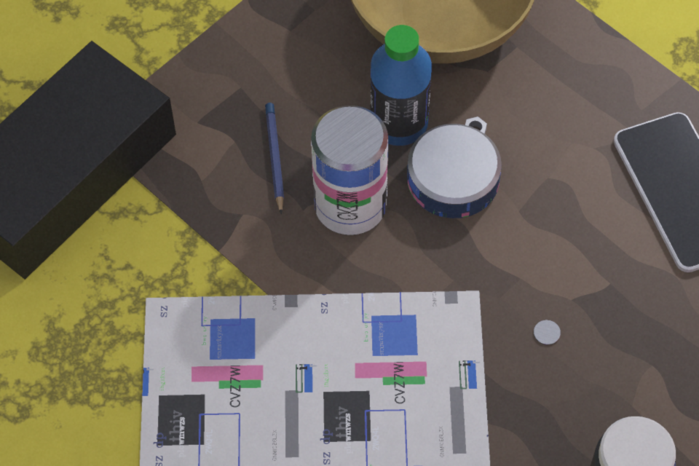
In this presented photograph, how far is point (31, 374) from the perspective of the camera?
155.9 cm

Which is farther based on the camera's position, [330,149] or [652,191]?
[652,191]

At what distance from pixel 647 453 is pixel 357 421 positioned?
0.882 feet

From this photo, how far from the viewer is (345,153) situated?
4.991 ft

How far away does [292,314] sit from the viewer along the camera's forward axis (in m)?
1.584

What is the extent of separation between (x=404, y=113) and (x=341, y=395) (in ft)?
0.869

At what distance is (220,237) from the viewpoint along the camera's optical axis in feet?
5.320

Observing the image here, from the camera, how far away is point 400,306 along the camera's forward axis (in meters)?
1.586

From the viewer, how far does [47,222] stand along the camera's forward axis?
1572 mm

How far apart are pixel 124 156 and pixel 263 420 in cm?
27.6

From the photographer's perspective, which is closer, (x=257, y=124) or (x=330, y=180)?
(x=330, y=180)

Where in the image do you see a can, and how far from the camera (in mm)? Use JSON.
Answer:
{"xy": [453, 171], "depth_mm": 1613}

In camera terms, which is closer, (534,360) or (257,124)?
(534,360)

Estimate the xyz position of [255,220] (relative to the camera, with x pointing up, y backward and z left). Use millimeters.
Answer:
(12, -1630, 85)

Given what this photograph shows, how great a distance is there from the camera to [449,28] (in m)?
1.727

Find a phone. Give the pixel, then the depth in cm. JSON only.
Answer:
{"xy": [667, 180], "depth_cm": 163.8}

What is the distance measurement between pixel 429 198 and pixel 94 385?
340 millimetres

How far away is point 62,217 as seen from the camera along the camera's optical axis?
1589mm

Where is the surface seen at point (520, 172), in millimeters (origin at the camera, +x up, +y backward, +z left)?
(56, -1653, -159)
